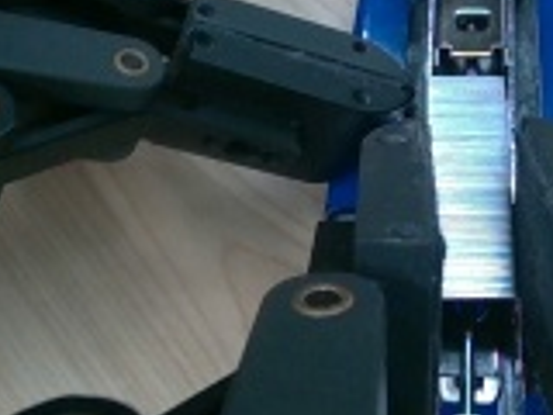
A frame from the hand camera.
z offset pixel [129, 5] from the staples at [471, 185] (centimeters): 3
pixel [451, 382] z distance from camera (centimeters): 10
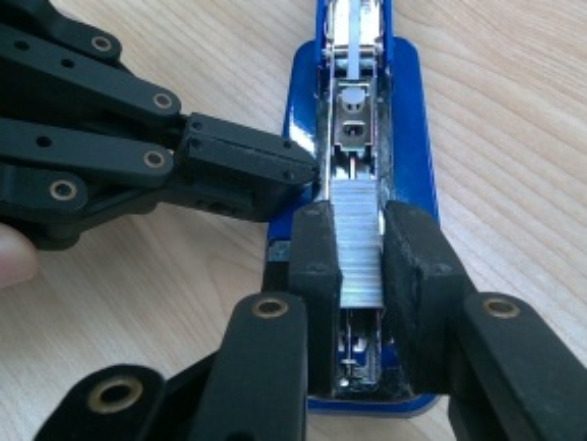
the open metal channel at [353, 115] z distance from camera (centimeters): 13
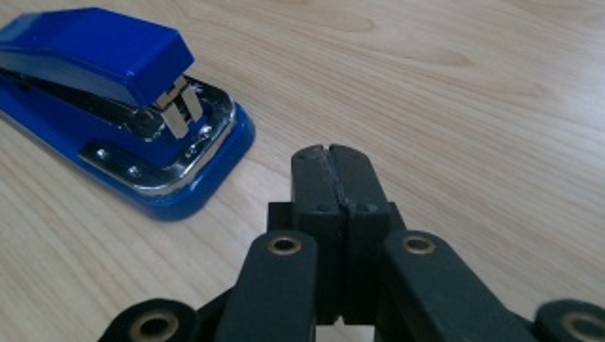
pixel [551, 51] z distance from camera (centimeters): 19
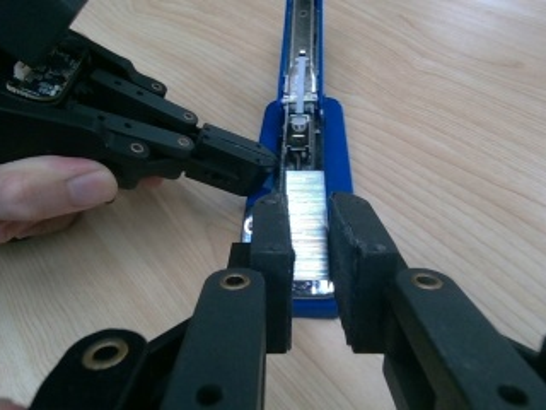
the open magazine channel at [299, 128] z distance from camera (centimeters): 19
